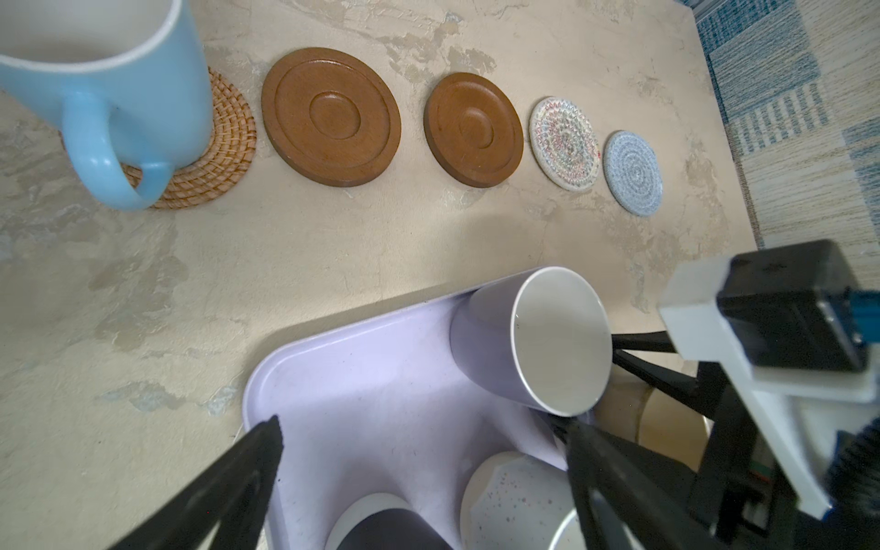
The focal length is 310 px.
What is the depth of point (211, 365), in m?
0.20
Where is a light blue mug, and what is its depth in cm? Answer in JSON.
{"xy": [102, 63], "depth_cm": 11.2}
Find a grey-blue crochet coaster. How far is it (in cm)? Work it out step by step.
Position in the image: (630, 159)
Endpoints: (621, 131), (643, 216)
Span in pixels = √((643 - 621)² + (216 - 131)²) = 88 px
Real span ≈ 10.7 cm
Depth = focal length × real span / span in pixels = 310 × 10.7 / 88 = 37.7 cm
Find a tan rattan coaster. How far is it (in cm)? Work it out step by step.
Position in the image: (203, 180)
Endpoints: (193, 206), (239, 92)
Span in pixels = √((239 - 193)² + (206 - 92)²) = 123 px
Real span ≈ 8.8 cm
Depth = focal length × real span / span in pixels = 310 × 8.8 / 123 = 22.2 cm
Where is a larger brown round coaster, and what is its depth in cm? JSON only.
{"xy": [331, 115], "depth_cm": 25.1}
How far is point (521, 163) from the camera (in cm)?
33.0
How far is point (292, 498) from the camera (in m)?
0.20
